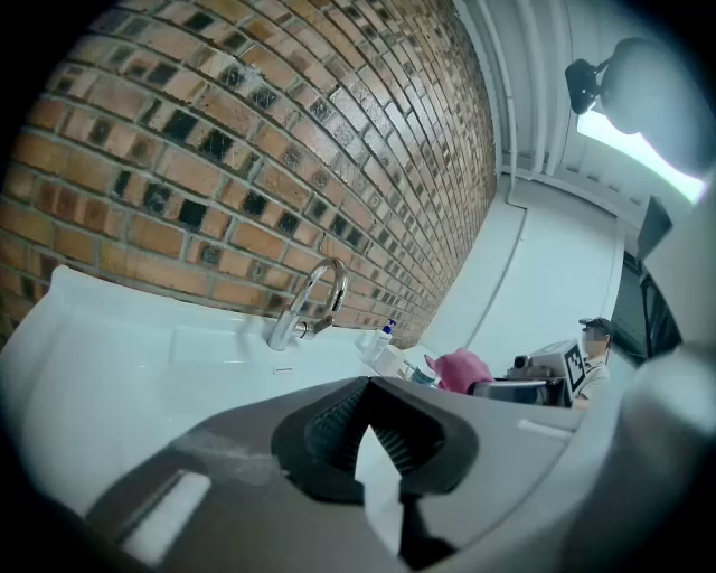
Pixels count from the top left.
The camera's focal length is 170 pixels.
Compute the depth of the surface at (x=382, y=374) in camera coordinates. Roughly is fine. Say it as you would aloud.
fifty-four centimetres
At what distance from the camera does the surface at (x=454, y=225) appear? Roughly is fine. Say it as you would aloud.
ninety-one centimetres
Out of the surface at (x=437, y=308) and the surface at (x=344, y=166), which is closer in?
the surface at (x=344, y=166)
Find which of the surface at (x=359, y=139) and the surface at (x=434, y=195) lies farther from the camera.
the surface at (x=434, y=195)
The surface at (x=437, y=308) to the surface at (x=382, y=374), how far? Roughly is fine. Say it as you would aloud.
one hundred seven centimetres
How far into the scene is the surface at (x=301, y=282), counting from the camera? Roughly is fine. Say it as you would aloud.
forty-three centimetres
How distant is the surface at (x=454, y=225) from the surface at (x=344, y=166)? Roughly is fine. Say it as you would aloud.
eighty-three centimetres
